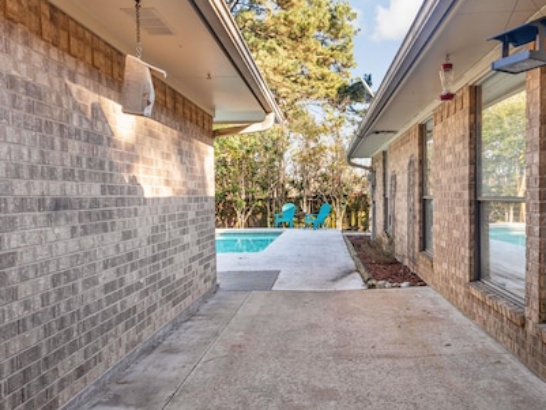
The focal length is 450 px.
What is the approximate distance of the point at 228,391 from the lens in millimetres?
3323

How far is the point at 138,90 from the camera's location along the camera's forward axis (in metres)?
3.44

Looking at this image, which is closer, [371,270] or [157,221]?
[157,221]

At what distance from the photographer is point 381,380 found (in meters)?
3.36

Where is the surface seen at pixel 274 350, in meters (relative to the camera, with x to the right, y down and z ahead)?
(0.02, 1.35, 4.14)

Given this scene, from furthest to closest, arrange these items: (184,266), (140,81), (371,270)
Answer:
(371,270), (184,266), (140,81)

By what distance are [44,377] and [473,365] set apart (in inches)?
122

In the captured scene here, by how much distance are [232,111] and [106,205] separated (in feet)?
11.8

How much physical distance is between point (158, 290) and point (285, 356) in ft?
5.02

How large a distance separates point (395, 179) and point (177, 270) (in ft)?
20.9

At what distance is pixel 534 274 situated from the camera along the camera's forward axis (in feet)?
10.7

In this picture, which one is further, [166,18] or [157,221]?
[157,221]

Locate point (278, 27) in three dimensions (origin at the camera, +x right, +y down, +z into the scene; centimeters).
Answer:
(21, -558, 1413)

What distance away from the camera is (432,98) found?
19.8ft

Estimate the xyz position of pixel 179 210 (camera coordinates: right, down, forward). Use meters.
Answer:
(-1.09, 0.06, 5.41)

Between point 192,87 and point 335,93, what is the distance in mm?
12121

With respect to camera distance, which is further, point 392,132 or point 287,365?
point 392,132

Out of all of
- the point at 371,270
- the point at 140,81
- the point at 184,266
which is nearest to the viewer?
the point at 140,81

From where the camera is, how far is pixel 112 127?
3.80 metres

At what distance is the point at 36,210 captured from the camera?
2788 millimetres

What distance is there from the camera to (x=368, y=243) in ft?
43.3

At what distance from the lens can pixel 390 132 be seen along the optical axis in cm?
947

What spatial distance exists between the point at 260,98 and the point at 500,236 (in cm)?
325
